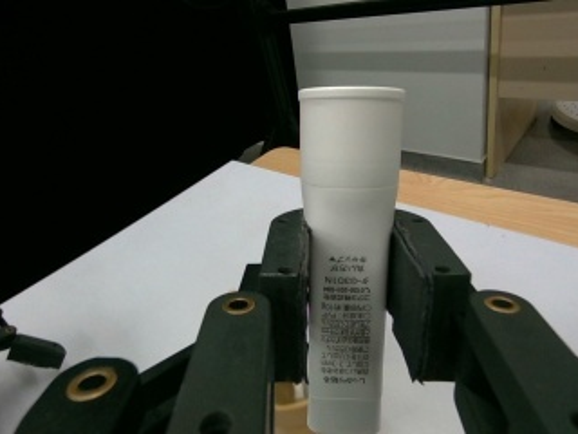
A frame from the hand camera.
In this picture, how far from the camera is the surface at x=454, y=216 in cm? Tell me briefly.
Approximately 42.4 cm.
What's the distance to the white tube at x=347, y=254 from the camera position in cm? Tell me briefly.
The white tube at x=347, y=254 sits about 8.8 cm away.
Need to know if the surface at x=383, y=66 is further from the camera than the surface at x=533, y=232. (Y/N)
Y
Estimate how far from the lens the surface at x=443, y=116 is. Use cm. Tell me briefly.
141.0 cm or so.
Is the surface at x=181, y=223 nearer to the point the photo was taken from than the surface at x=434, y=94? (Y/N)
Y
Find the depth of the surface at x=474, y=145. Use cm. Tell me briefly.
139.4 cm from the camera.
